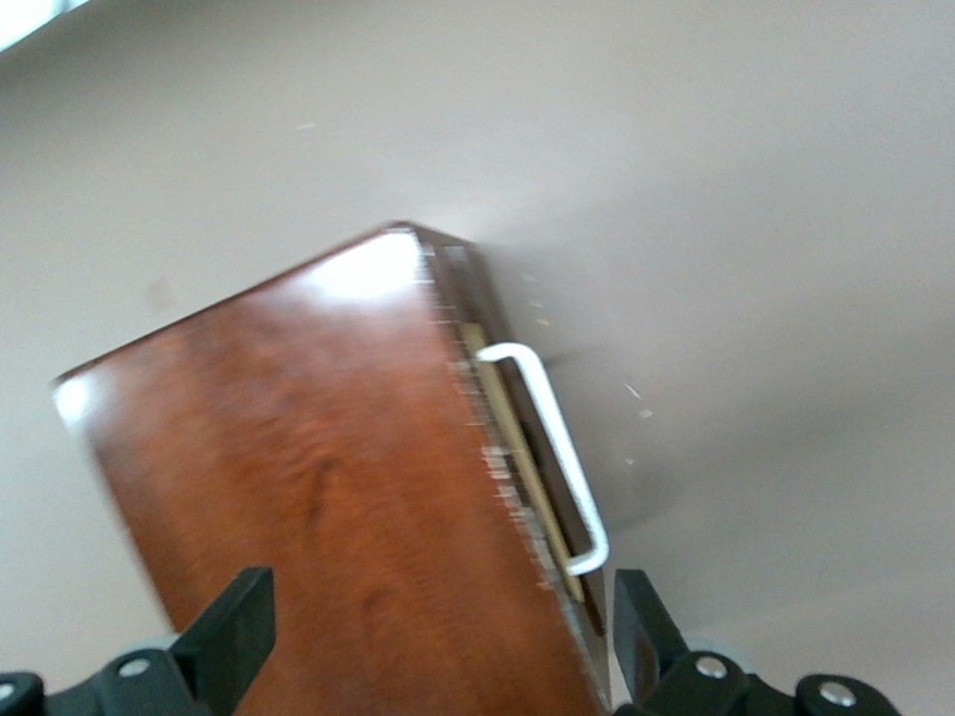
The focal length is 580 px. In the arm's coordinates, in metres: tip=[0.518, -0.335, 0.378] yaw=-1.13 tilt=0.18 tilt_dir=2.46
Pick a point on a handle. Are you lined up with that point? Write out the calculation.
Handle: at (591, 560)
Going straight down, the gripper lands at: (537, 363)
Gap right in the image ≈ 0.048 m
Gap up in the image ≈ -0.105 m
Image right, in the arm's axes = (cos(yaw), sin(yaw)) = (cos(-1.13), sin(-1.13)) = (0.427, -0.904)
Image up, in the arm's axes = (-sin(yaw), cos(yaw)) = (0.904, 0.427)
Move = gap right × image right + gap up × image up = 0.048 × (0.427, -0.904) + (-0.105) × (0.904, 0.427) = (-0.074, -0.088) m
New position = tip + move = (0.518, -0.335) + (-0.074, -0.088) = (0.444, -0.423) m
Length of the move = √((-0.074)² + (-0.088)²) = 0.115 m
Lined up (within 0.02 m)? 0.115 ≥ 0.02, so no
